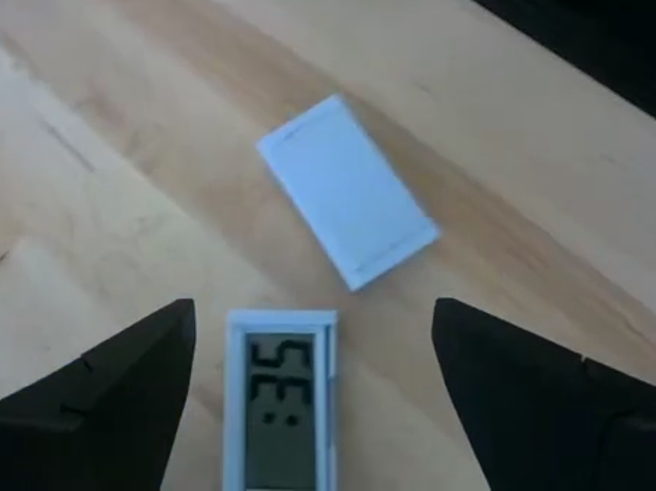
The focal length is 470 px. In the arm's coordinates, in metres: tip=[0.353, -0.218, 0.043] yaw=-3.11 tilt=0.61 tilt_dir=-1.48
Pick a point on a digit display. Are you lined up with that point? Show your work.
Digit display: at (280, 405)
Where the gripper would land if lowered vertically: (312, 326)
Offset right in the picture ≈ -0.011 m
Offset up in the picture ≈ -0.024 m
Picture right, in the arm's axes = (cos(yaw), sin(yaw)) = (cos(-3.11), sin(-3.11)) = (-1.000, -0.032)
Picture up, in the arm's axes = (-sin(yaw), cos(yaw)) = (0.032, -1.000)
Move = offset right * picture right + offset up * picture up = -0.011 * (-1.000, -0.032) + (-0.024) * (0.032, -1.000) = (0.010, 0.024) m
Target = tip + move = (0.353, -0.218) + (0.010, 0.024) = (0.363, -0.194) m
Length of the move = sqrt(0.010^2 + 0.024^2) = 0.026 m
Lined up (within 0.02 m)? 0.026 >= 0.02, so no
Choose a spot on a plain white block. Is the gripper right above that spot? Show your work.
Plain white block: at (346, 190)
Where the gripper would land if lowered vertically: (312, 326)
Offset right in the picture ≈ 0.011 m
Offset up in the picture ≈ 0.044 m
Picture right, in the arm's axes = (cos(yaw), sin(yaw)) = (cos(-3.11), sin(-3.11)) = (-1.000, -0.032)
Picture up, in the arm's axes = (-sin(yaw), cos(yaw)) = (0.032, -1.000)
Move = offset right * picture right + offset up * picture up = 0.011 * (-1.000, -0.032) + 0.044 * (0.032, -1.000) = (-0.010, -0.044) m
Target = tip + move = (0.353, -0.218) + (-0.010, -0.044) = (0.343, -0.262) m
Length of the move = sqrt((-0.010)^2 + (-0.044)^2) = 0.045 m
Lined up (within 0.02 m)? 0.045 >= 0.02, so no
